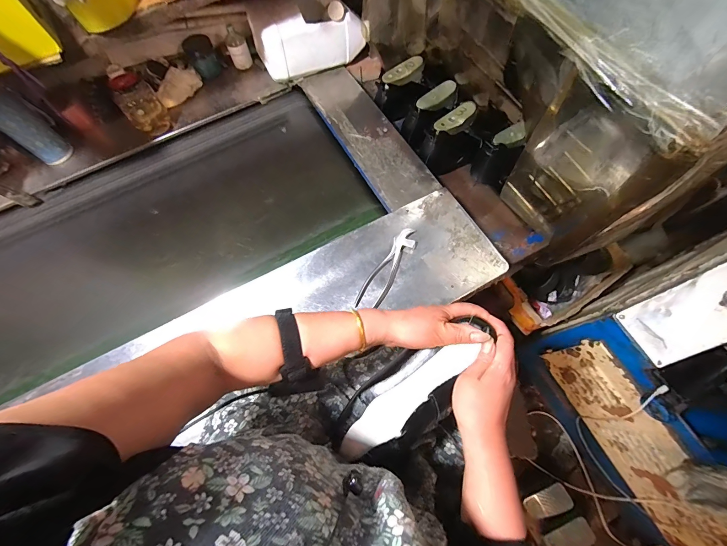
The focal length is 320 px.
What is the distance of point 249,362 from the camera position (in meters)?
0.348

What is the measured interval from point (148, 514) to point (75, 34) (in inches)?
30.02

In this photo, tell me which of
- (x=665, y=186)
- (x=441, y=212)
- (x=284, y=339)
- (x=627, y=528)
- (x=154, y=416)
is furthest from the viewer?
(x=627, y=528)

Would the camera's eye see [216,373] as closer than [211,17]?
Yes

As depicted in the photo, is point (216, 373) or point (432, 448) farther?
point (432, 448)

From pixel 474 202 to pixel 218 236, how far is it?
0.588 metres

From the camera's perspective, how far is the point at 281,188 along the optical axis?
73.7 centimetres

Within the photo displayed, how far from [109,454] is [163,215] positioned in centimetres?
67.1

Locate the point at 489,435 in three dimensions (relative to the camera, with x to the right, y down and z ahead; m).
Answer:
(0.136, 0.175, 0.344)

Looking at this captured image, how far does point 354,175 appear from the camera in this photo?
2.395ft

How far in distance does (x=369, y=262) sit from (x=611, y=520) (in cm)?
124.9

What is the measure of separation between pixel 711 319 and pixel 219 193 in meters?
1.045

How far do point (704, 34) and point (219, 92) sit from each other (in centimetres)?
94.4

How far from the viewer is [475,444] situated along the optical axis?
34.9 centimetres

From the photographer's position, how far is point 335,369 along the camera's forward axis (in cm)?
51.0

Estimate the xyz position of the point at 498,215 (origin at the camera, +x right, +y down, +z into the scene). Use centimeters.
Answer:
(31.2, -13.4, 73.7)

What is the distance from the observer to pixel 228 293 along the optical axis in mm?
616

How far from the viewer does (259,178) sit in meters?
0.749

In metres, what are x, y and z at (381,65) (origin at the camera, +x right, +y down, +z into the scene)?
(0.051, -0.572, 0.881)

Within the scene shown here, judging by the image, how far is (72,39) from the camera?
0.565 m

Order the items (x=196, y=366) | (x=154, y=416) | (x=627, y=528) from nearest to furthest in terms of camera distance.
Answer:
1. (x=154, y=416)
2. (x=196, y=366)
3. (x=627, y=528)

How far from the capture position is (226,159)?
775mm

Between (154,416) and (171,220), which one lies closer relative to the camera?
(154,416)
